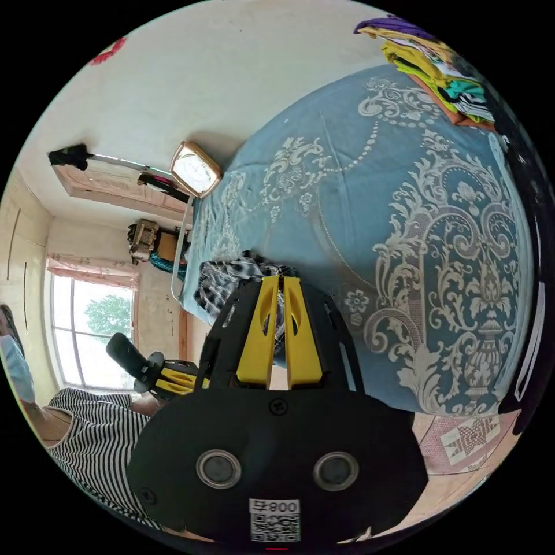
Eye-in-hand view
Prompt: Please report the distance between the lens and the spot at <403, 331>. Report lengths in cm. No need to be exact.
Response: 16 centimeters

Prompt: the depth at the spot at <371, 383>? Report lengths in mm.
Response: 172 millimeters

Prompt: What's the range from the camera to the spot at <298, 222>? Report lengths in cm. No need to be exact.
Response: 31 centimeters

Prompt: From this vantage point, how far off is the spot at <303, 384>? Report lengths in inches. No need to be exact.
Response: 2 inches

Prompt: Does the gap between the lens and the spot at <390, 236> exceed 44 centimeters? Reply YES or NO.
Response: NO

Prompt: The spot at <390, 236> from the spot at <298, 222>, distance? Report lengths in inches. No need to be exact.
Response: 7 inches

